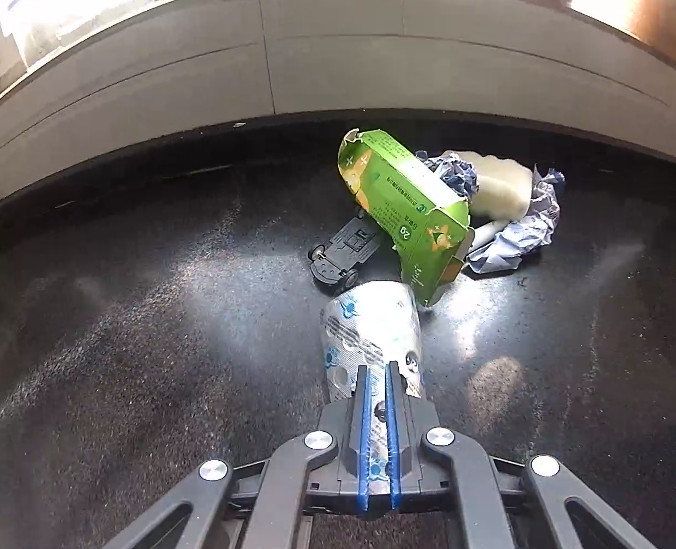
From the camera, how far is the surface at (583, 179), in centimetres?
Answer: Looks like 28.9 centimetres.
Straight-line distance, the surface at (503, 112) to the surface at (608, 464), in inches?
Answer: 12.6 inches or so.
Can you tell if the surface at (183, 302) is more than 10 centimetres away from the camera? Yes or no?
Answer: yes
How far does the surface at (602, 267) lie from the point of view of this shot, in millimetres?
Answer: I'd say 223 millimetres.
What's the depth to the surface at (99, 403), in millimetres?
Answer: 182 millimetres or so.
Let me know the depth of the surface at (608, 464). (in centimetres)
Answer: I'd estimate 13.7 centimetres.
